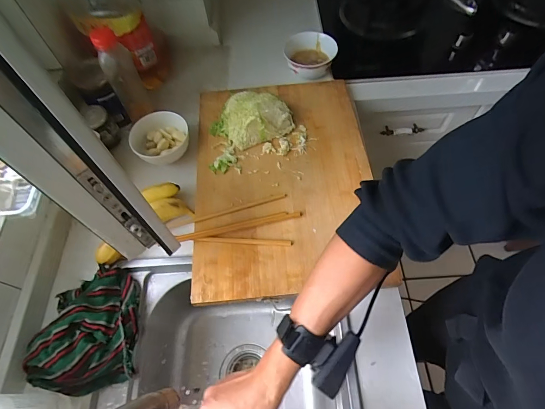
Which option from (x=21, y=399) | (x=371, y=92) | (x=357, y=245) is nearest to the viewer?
(x=357, y=245)

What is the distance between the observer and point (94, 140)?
0.25 m

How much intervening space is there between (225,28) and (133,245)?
107.4 cm

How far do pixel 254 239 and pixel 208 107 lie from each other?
1.111 ft

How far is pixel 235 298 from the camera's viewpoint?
1.686 feet

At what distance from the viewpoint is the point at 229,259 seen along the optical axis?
548 millimetres

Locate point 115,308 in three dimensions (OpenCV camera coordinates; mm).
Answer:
(-249, 165, 519)

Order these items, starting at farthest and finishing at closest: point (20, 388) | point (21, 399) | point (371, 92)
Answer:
point (371, 92) → point (20, 388) → point (21, 399)

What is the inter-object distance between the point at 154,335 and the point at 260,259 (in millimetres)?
278

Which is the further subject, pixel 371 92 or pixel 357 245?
pixel 371 92

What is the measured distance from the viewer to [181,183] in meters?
0.65

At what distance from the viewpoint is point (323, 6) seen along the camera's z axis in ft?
3.48

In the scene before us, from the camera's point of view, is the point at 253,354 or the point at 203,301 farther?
the point at 253,354

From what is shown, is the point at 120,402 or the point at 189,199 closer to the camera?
the point at 120,402

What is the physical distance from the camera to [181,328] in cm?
65.6

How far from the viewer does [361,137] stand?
65.2cm

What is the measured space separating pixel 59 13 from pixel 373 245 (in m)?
0.78

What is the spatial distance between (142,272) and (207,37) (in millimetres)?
610

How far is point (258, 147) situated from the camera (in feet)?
2.17

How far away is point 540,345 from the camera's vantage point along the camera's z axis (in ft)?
0.62

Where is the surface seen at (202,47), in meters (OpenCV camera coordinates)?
(-0.186, -0.415, 0.865)

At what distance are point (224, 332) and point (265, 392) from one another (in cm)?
35.5

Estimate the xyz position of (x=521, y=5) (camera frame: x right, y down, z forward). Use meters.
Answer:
(0.612, -0.489, 0.803)
